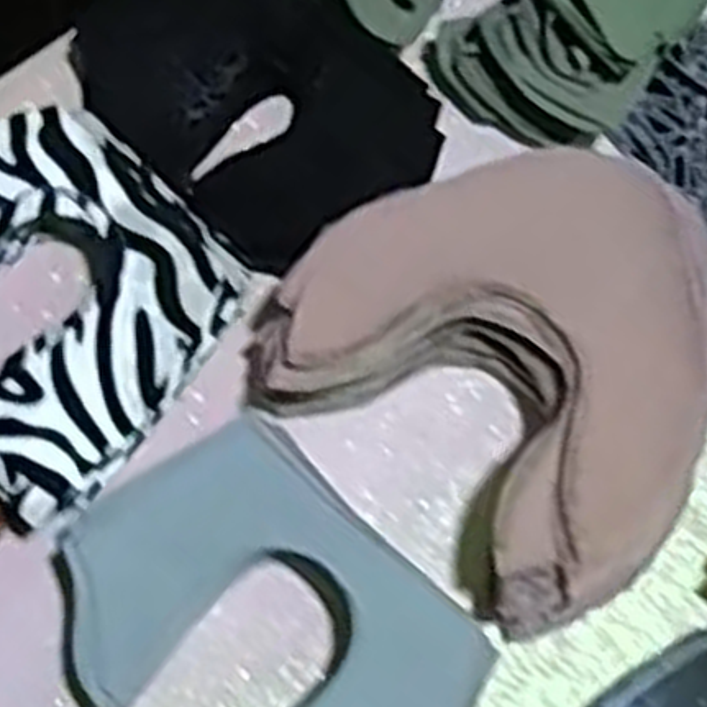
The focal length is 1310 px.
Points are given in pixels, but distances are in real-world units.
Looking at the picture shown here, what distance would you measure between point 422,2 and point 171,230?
7.11 inches

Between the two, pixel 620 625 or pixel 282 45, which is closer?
pixel 620 625

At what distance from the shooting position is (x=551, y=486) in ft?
1.69

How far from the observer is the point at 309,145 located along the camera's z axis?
0.64m

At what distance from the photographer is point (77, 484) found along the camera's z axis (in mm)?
513

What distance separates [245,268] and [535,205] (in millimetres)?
129

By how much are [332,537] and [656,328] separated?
15.5 centimetres

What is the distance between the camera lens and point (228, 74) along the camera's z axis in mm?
615

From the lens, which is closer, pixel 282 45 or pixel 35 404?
pixel 35 404

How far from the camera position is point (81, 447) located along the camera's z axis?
51.6cm

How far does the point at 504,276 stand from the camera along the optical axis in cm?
55.3

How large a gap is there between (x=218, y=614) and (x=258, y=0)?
290mm

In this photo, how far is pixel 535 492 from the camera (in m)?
0.52

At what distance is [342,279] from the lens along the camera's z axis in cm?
54.1

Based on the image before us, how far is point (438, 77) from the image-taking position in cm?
64.3

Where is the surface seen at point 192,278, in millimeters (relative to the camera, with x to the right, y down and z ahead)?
(-68, -32, 552)

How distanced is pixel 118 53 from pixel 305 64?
3.63 inches

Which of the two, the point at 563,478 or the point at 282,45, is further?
the point at 282,45

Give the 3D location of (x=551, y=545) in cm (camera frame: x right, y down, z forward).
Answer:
(7.3, 7.0, 50.8)

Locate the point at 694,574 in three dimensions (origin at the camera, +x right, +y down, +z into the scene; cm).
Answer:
(13.7, 8.8, 55.6)

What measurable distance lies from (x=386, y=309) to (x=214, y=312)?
0.07 metres
